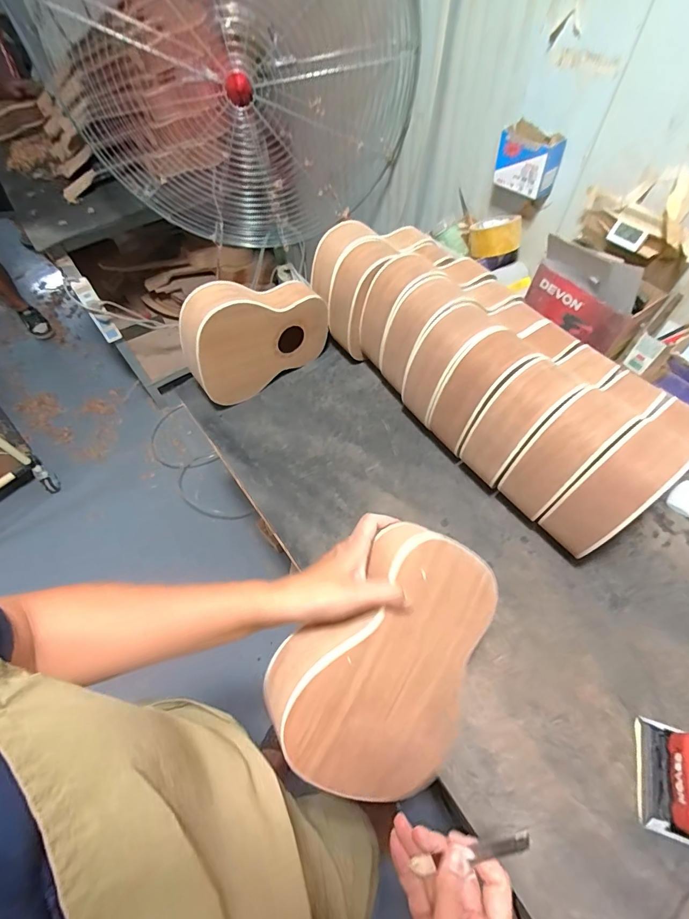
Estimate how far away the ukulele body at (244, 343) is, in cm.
73.2
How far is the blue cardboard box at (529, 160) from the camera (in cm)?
77.0
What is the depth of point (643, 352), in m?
0.738
